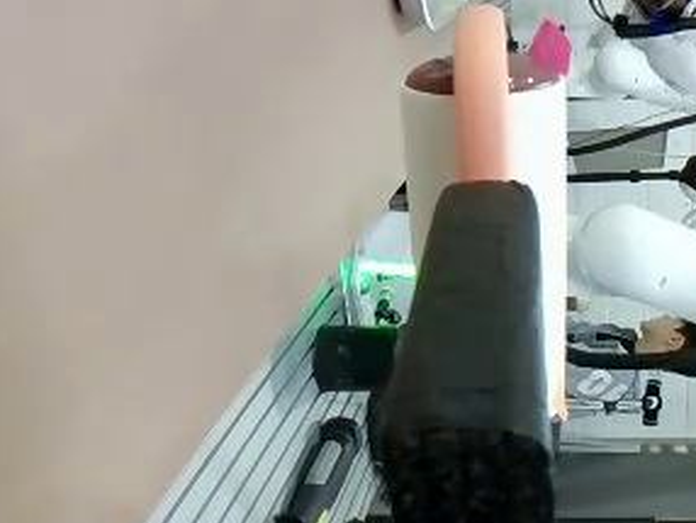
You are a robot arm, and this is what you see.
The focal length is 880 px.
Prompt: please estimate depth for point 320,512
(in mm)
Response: 907 millimetres or so.

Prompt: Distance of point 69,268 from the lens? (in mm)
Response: It's 332 millimetres away.

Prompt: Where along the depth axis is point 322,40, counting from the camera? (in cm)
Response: Its depth is about 62.3 centimetres.

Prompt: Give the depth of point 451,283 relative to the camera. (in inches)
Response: Depth: 5.0 inches.

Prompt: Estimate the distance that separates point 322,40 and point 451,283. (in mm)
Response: Best guess: 523 millimetres.

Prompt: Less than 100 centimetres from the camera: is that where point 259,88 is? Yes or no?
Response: yes

